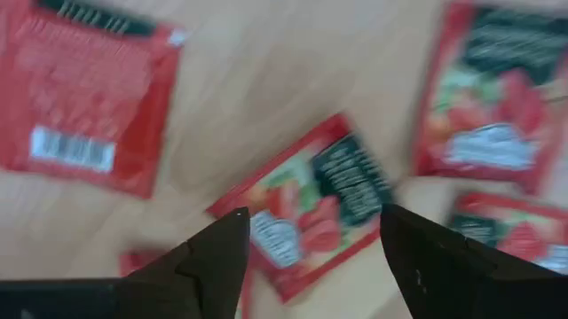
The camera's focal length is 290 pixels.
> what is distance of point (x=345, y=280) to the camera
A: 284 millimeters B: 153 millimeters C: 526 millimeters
B: 153 millimeters
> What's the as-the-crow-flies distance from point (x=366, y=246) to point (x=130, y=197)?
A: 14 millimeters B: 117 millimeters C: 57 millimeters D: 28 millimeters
B: 117 millimeters
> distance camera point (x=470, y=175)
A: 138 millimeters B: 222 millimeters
A: 138 millimeters
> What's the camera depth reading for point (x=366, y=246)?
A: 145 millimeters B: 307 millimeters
A: 145 millimeters
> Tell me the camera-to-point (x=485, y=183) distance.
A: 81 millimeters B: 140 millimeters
B: 140 millimeters
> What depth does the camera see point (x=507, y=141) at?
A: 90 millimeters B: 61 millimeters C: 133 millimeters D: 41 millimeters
C: 133 millimeters
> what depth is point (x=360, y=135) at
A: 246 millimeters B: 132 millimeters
B: 132 millimeters
